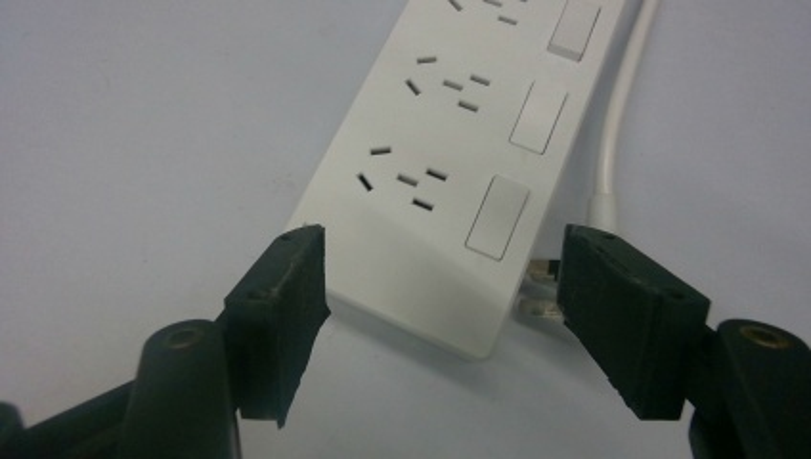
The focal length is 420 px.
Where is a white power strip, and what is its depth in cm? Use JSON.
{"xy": [431, 188], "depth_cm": 15.2}
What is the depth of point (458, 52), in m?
0.168
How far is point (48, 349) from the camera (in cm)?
17.1
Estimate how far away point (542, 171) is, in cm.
15.2
